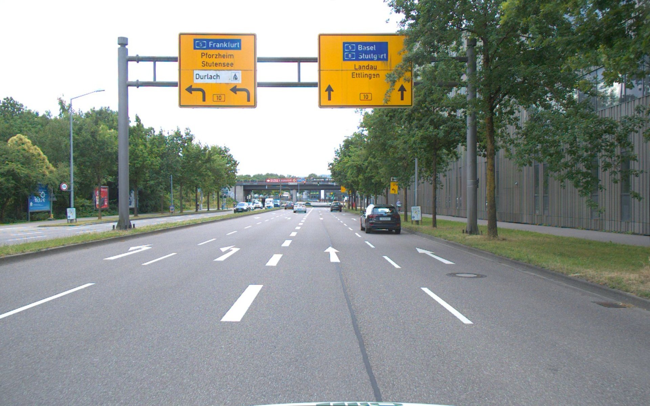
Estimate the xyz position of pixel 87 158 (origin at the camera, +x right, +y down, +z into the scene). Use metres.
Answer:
(-21.35, -3.42, 48.08)

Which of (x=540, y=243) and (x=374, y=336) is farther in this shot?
(x=540, y=243)

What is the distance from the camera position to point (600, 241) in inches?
719

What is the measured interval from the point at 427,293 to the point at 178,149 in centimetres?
7332

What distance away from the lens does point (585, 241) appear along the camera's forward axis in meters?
19.0

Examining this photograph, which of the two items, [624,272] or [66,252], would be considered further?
[66,252]

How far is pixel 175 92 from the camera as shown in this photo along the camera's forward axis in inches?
891

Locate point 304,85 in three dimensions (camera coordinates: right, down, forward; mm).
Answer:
(-1102, -4564, 22987)

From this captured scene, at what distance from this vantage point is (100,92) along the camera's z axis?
44034 millimetres

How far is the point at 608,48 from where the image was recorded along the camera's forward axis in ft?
31.9

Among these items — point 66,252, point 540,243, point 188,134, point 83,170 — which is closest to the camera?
point 66,252

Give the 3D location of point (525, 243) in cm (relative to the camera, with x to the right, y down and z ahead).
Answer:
(647, 137, 1812)

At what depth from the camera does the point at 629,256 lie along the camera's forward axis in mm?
14160

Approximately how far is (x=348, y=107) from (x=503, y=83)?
6.29 m

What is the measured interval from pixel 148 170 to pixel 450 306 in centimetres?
6453

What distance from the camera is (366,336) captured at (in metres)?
6.30

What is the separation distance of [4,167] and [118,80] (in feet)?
97.6

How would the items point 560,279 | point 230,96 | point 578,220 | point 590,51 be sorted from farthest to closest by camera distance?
1. point 578,220
2. point 230,96
3. point 560,279
4. point 590,51

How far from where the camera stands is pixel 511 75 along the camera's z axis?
17610 mm

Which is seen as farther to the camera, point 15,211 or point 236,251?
point 15,211

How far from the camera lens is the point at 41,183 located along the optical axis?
52.0 meters

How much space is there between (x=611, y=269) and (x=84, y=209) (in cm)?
6359

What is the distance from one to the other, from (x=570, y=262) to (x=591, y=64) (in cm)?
451
